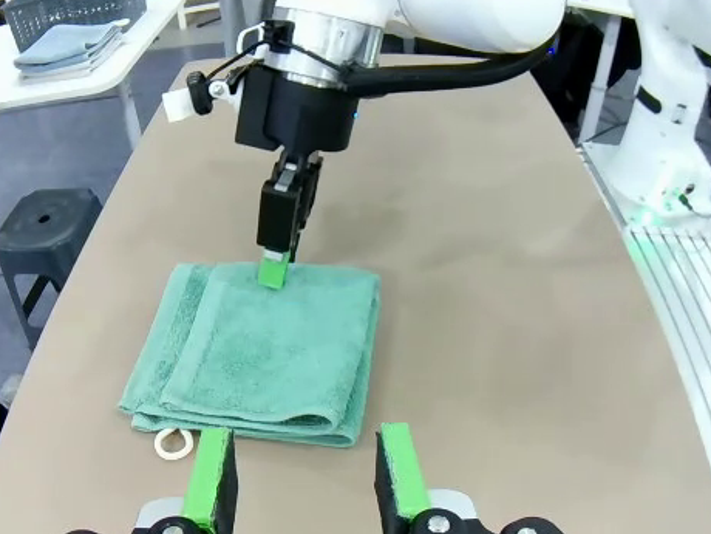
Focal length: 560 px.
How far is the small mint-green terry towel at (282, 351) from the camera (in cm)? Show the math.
True size ≈ 19.6 cm
Endpoints: (146, 341), (369, 358)
Size in the image = √((369 - 146)² + (358 - 341)²) = 224 px
Depth = focal length · true size / size in the image = 560 · 19.6 / 224 = 49.0 cm
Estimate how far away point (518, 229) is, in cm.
57.1
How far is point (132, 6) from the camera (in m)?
1.100
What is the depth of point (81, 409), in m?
0.442
